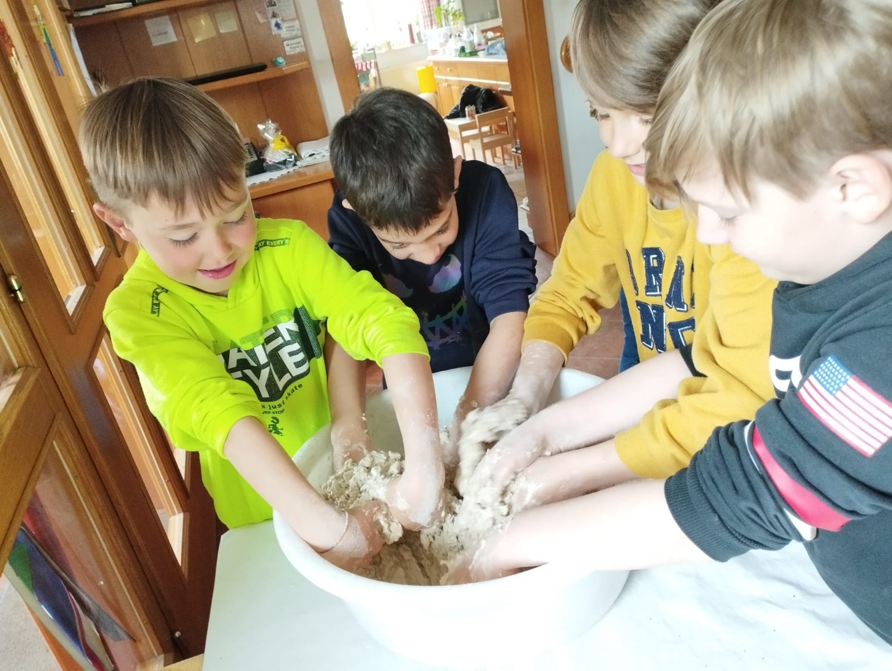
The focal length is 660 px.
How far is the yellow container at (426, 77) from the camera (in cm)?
707.8
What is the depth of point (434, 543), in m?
0.773
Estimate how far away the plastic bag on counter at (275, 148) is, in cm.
257.6
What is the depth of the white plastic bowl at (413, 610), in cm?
56.7
